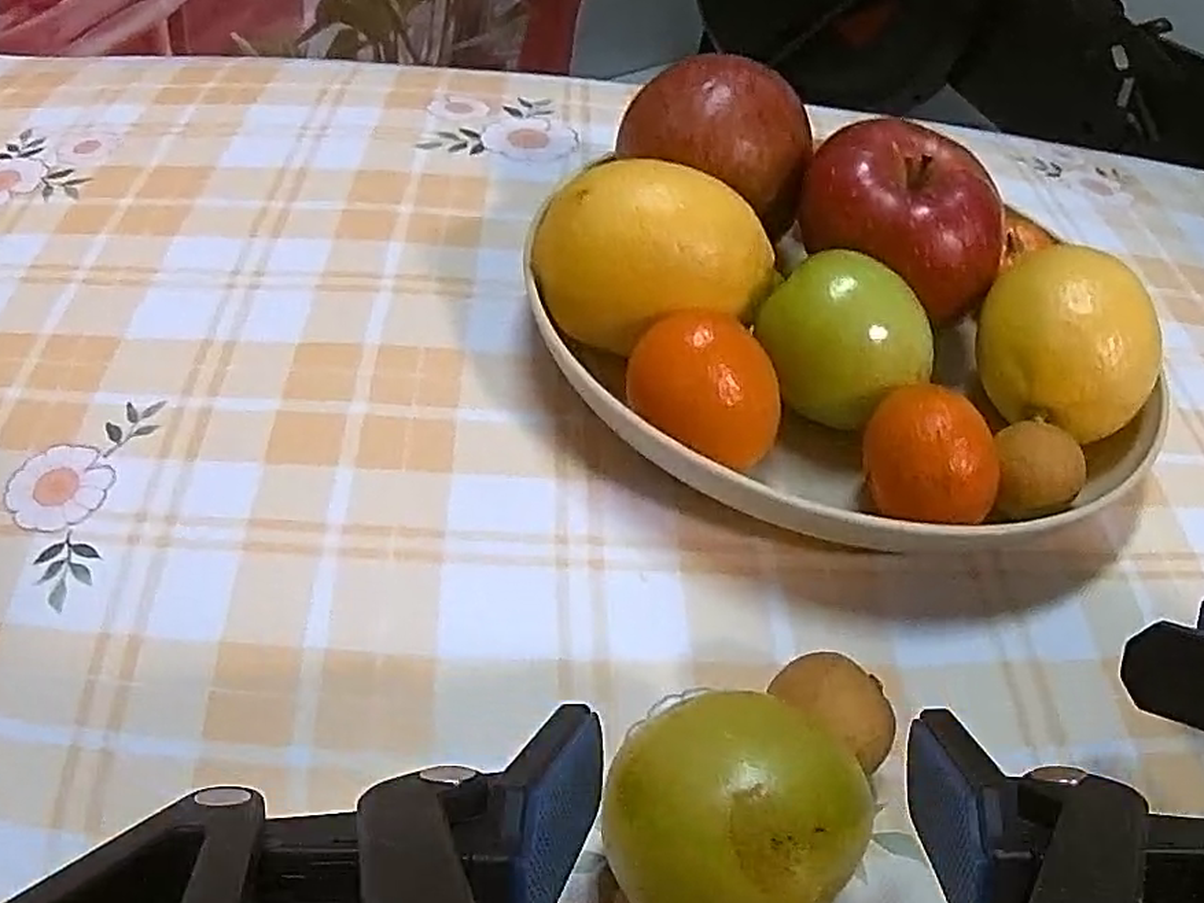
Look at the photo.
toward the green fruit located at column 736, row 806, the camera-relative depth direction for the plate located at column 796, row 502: closer
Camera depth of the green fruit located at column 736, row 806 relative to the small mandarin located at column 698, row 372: closer.
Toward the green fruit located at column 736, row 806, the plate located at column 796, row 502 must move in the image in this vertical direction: down.
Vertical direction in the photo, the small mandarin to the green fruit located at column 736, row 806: down.
